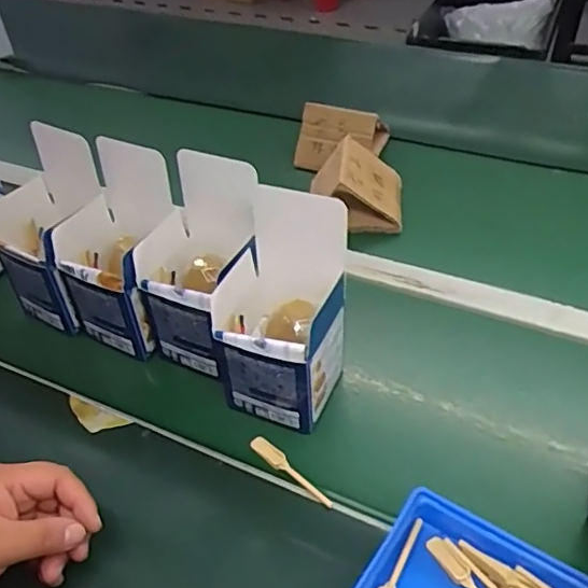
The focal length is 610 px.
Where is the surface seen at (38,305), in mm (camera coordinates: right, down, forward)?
(-254, 11, 603)

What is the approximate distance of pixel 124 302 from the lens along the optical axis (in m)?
0.541

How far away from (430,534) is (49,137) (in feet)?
1.541

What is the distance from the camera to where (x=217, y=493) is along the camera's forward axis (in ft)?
1.575

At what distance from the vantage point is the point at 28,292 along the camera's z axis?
59.7cm

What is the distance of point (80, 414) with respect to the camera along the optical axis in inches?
21.32

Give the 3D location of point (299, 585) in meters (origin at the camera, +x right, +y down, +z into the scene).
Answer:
(0.004, 0.196, 0.408)

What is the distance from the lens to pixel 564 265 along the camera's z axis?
0.871 metres

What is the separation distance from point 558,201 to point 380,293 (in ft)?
0.900

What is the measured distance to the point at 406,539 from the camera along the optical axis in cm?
42.6

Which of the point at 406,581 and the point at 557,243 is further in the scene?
the point at 557,243

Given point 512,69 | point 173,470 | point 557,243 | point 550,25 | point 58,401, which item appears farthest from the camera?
point 550,25

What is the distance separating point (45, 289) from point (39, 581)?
263mm

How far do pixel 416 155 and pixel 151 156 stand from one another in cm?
46.8

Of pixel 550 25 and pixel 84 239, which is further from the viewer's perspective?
pixel 550 25

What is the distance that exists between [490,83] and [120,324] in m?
0.802

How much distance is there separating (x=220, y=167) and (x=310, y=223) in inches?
3.51

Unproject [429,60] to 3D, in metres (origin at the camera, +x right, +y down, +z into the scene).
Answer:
(0.233, -0.402, 1.068)

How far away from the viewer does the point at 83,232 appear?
0.596 m

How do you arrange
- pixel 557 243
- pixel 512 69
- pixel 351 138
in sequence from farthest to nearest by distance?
pixel 512 69 → pixel 557 243 → pixel 351 138

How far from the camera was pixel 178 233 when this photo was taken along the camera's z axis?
1.830ft

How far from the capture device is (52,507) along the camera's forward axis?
441mm

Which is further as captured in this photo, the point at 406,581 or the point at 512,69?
the point at 512,69
